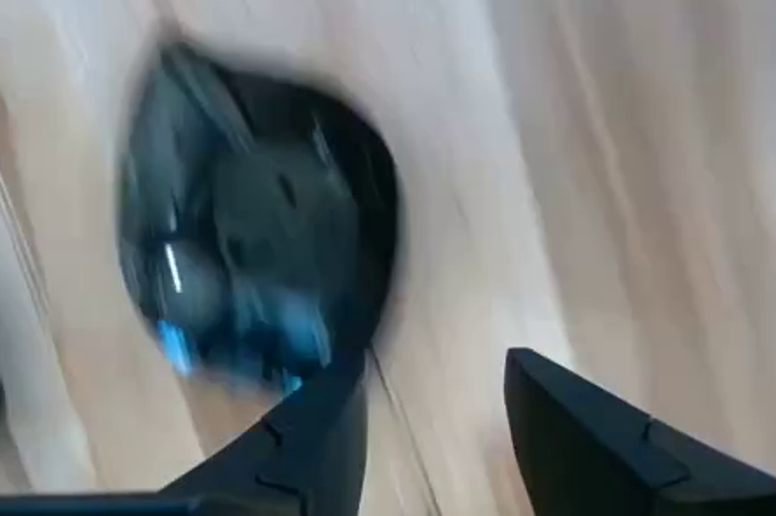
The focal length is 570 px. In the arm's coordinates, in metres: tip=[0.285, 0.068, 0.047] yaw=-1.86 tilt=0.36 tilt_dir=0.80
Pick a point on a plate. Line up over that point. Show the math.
Plate: at (258, 236)
Going straight down, the gripper lands at: (491, 299)
Error right in the image ≈ -0.060 m
Error up in the image ≈ 0.020 m
Image right, in the arm's axes = (cos(yaw), sin(yaw)) = (cos(-1.86), sin(-1.86)) = (-0.285, -0.958)
Image up, in the arm's axes = (-sin(yaw), cos(yaw)) = (0.958, -0.285)
Move = error right * image right + error up * image up = -0.060 * (-0.285, -0.958) + 0.020 * (0.958, -0.285) = (0.036, 0.052) m
Target = tip + move = (0.285, 0.068) + (0.036, 0.052) = (0.321, 0.120) m
Length of the move = sqrt(0.036^2 + 0.052^2) = 0.063 m
Lined up already (within 0.02 m)? 0.063 >= 0.02, so no
